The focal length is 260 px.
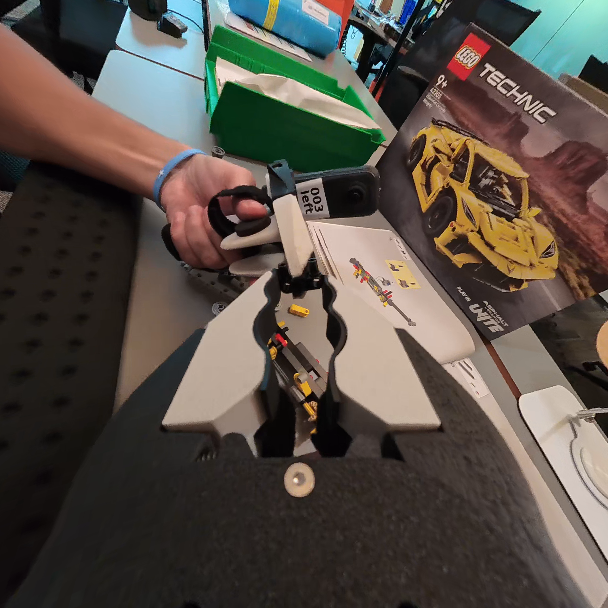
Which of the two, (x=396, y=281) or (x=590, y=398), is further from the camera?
(x=590, y=398)

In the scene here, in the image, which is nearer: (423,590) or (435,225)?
(423,590)

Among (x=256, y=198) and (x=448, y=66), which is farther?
(x=448, y=66)

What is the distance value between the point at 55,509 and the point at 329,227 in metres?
0.417

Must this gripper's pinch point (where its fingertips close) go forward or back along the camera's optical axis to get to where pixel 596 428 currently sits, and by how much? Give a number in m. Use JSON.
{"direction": "forward", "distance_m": 0.254}

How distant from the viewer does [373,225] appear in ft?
1.591

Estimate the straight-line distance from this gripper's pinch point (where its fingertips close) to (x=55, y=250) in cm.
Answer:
22.5

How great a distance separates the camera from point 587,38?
2858 millimetres

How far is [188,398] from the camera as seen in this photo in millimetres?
69

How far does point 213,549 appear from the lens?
0.135ft

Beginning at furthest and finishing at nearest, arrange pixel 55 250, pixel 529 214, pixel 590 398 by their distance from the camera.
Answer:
pixel 590 398 → pixel 529 214 → pixel 55 250

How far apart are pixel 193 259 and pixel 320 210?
134mm

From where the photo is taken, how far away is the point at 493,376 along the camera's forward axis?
386 mm

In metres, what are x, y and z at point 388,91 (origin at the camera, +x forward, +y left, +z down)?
(1.056, -0.351, -0.880)

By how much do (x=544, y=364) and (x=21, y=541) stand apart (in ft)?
2.186

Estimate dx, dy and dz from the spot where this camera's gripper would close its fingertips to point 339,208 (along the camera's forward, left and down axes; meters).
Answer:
(0.107, -0.037, -0.082)

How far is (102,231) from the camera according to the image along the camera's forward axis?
0.245 m

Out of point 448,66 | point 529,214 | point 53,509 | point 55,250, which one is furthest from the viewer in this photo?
point 448,66

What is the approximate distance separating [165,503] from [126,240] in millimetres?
278

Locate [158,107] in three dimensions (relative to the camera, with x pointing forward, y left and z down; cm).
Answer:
(42.3, 24.1, -32.6)

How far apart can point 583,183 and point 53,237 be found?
56.6 cm

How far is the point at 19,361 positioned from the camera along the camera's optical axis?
17.3 cm

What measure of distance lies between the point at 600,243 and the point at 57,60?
1.411m

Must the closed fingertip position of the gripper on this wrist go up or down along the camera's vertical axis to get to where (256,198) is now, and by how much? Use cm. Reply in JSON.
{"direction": "up", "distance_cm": 6.0}

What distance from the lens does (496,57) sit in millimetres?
338

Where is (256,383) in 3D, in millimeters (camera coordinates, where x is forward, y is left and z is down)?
(73, 14, 23)

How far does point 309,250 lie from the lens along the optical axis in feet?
0.484
